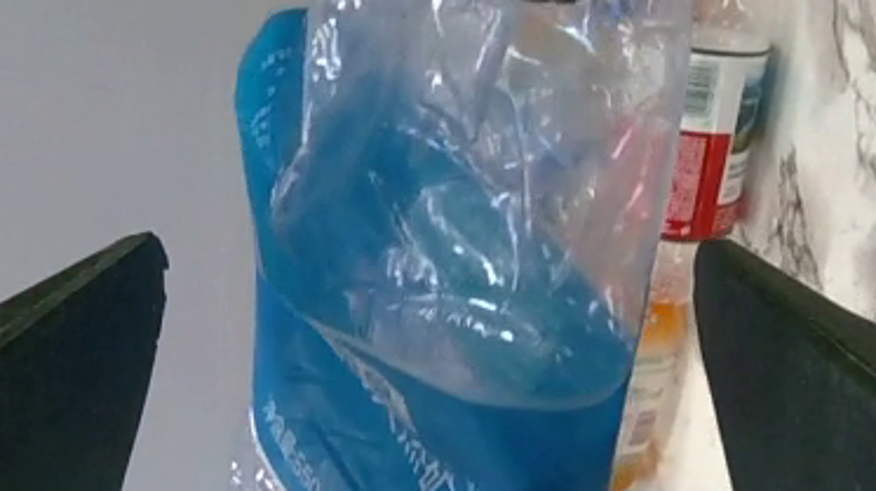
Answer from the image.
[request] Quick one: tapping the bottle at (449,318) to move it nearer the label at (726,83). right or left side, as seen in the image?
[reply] left
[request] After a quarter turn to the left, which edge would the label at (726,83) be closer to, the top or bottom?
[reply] top
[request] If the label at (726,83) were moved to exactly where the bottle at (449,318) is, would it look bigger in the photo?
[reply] yes
